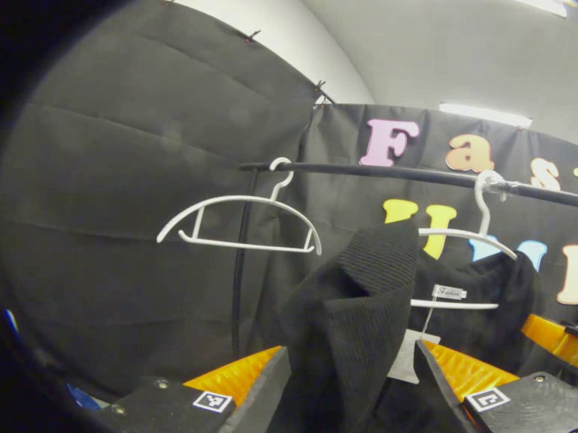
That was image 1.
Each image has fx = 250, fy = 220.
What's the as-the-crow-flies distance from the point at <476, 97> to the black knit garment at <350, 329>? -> 318.2 centimeters
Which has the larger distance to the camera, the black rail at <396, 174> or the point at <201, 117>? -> the point at <201, 117>
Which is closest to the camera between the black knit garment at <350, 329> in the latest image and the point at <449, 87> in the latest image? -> the black knit garment at <350, 329> in the latest image
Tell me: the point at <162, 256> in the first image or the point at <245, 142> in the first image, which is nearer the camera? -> the point at <162, 256> in the first image
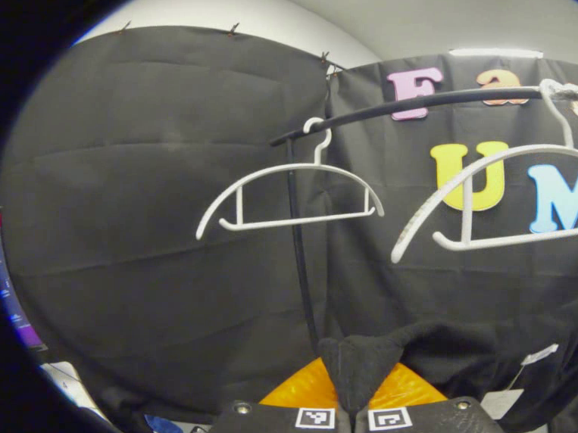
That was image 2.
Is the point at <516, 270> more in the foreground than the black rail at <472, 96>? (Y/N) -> N
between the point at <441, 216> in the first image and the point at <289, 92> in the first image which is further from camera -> the point at <289, 92> in the first image
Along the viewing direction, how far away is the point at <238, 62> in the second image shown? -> 92.4 centimeters
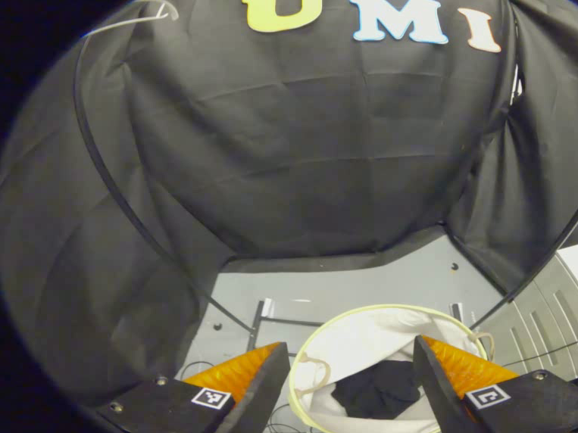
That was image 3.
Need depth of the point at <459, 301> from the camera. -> 83.9 centimeters
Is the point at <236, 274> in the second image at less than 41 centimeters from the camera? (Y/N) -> N
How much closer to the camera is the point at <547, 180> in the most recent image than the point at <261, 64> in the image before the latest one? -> 46.2 centimeters
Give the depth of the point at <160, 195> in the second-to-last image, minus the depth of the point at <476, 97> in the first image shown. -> -109.2 centimeters
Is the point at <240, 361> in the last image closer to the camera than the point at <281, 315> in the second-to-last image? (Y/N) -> Y
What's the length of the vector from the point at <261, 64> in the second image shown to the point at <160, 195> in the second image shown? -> 84.7 centimeters
